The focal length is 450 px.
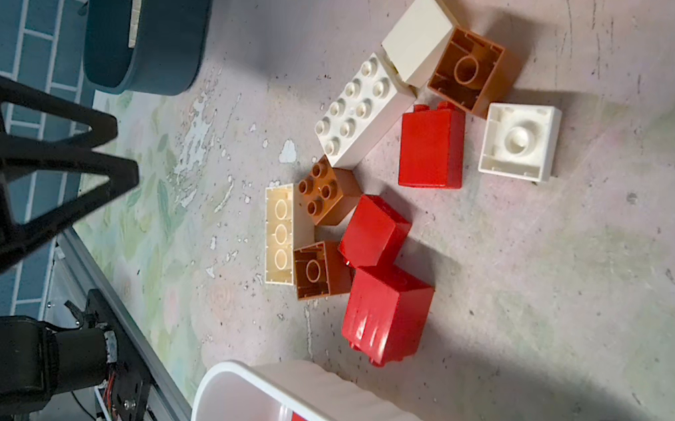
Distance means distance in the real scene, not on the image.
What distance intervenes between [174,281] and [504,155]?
14.43 inches

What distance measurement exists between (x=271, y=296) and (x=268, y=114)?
0.445ft

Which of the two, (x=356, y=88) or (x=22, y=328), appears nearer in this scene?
(x=356, y=88)

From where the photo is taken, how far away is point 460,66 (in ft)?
0.723

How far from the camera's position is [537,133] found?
0.203m

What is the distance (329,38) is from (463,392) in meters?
0.230

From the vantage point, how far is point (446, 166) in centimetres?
23.2

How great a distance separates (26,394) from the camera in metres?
0.462

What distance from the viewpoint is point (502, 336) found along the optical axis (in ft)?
0.731

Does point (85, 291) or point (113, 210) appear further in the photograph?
point (85, 291)

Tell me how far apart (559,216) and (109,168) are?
225 millimetres

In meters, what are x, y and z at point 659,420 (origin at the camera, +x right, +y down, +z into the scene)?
(0.127, 0.077, 0.176)

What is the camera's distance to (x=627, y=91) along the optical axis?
185 millimetres

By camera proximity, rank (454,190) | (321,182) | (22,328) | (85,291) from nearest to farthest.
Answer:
(454,190), (321,182), (22,328), (85,291)

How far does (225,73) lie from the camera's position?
0.419m

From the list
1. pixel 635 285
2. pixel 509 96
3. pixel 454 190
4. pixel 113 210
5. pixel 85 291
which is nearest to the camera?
pixel 635 285

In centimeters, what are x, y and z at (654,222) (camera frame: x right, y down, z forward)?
(12.9, 0.4, 17.8)

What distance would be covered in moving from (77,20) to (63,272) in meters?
0.362

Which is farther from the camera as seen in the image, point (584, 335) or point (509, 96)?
point (509, 96)

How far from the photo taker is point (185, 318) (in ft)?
1.477

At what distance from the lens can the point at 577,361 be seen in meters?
0.198

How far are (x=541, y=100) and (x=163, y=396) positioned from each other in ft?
1.456

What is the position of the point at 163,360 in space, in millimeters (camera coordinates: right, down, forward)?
(-176, 142, 478)
